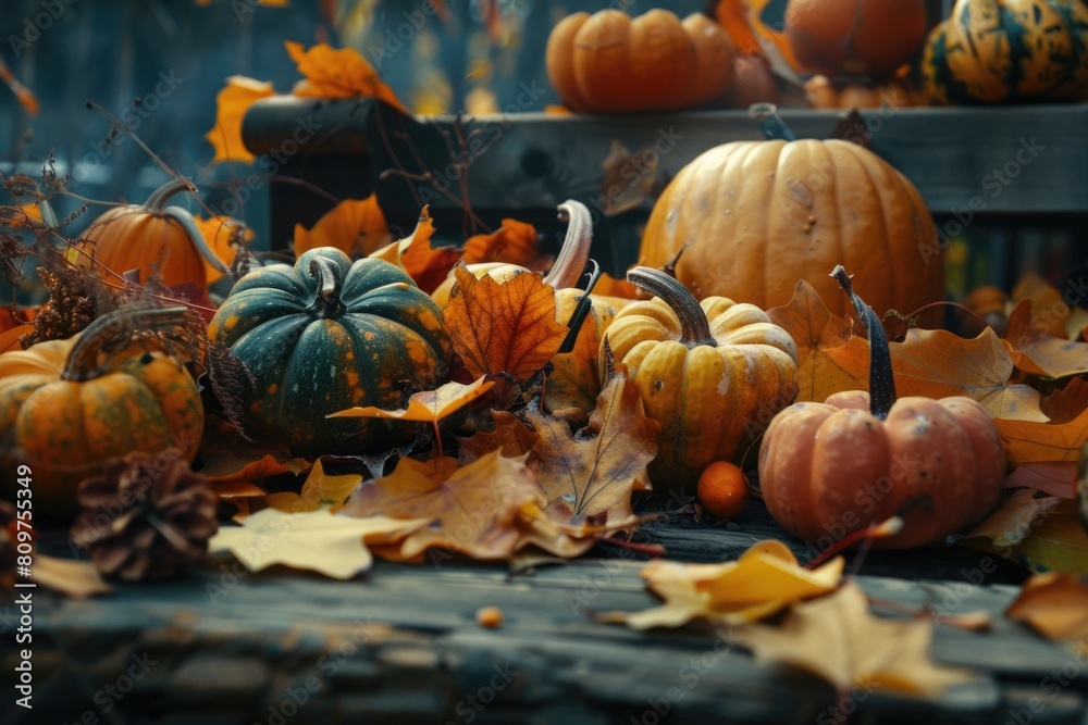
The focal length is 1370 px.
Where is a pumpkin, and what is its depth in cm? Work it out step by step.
Position in the image: (796, 226)
Opposite edges: (653, 211), (936, 244)
Span in the image = √((936 − 653)² + (244 − 211)²) = 285 px
True span ≈ 19.0 cm
Distance from the camera = focal length × true span ÷ span in the image = 1370 × 19.0 ÷ 285 = 91.3 cm
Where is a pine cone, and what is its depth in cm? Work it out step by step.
Position in the image: (146, 516)
Opposite edges: (74, 539), (213, 494)
Span in the image = √((213 − 74)² + (539 − 494)²) = 146 px
True span ≈ 6.0 cm
Distance from the camera = focal length × true span ÷ span in the image = 1370 × 6.0 ÷ 146 = 56.3 cm
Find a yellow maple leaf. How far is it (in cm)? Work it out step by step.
Position in the image: (730, 588)
Opposite edges: (604, 616), (841, 569)
Span in the image = √((841 − 604)² + (616 − 569)²) = 242 px
True span ≈ 9.3 cm
Distance from the camera = focal length × true span ÷ span in the image = 1370 × 9.3 ÷ 242 = 52.6 cm
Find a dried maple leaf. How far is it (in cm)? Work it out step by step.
Position in the image: (854, 647)
Opposite edges: (743, 627), (969, 673)
Span in the image = √((969 − 743)² + (673 − 627)²) = 231 px
True span ≈ 8.2 cm
Distance from the camera = focal length × true span ÷ span in the image = 1370 × 8.2 ÷ 231 = 48.6 cm
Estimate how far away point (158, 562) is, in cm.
55.4
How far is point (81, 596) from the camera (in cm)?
53.7
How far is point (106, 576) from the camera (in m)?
0.55
